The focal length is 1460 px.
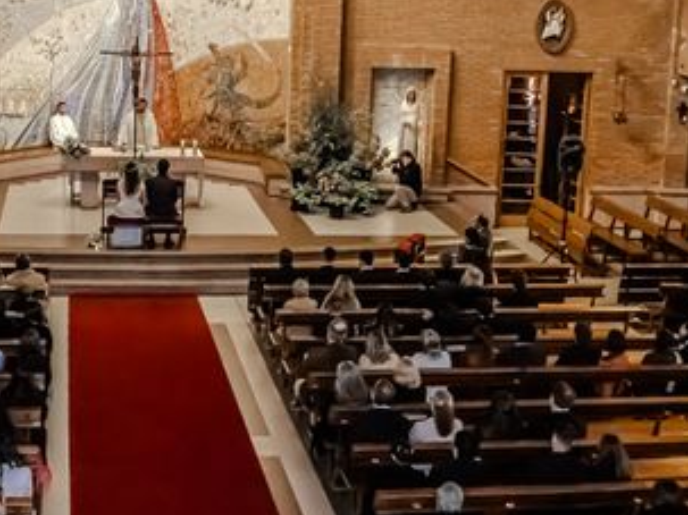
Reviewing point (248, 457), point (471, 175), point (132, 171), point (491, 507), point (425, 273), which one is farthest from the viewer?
point (471, 175)

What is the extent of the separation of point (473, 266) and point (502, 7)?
8259 mm

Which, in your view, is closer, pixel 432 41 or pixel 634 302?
pixel 634 302

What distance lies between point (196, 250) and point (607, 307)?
500 centimetres

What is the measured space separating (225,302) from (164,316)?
988mm

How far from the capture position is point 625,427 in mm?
12564

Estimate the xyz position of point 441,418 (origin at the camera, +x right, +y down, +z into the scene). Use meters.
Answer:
(0.65, 1.08, 9.93)

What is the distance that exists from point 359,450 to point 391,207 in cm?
1141

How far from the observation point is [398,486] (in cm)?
946

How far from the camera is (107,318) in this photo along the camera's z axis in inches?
608

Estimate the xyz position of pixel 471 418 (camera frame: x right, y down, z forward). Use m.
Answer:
(0.94, 1.20, 11.07)

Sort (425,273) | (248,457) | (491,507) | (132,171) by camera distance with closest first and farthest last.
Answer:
(491,507)
(248,457)
(425,273)
(132,171)

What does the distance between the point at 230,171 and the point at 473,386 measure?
1118cm

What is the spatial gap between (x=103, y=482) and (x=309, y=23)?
40.8ft

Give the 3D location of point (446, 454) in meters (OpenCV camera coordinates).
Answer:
(0.66, 1.30, 9.71)

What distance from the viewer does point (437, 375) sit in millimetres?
11552

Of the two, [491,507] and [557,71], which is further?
[557,71]

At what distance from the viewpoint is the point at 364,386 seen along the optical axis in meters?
10.8

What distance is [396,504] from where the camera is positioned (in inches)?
358

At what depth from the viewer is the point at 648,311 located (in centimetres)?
1493

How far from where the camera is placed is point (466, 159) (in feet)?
75.4

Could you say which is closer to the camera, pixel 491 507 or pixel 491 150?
pixel 491 507

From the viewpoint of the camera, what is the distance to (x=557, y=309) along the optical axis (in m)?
14.5
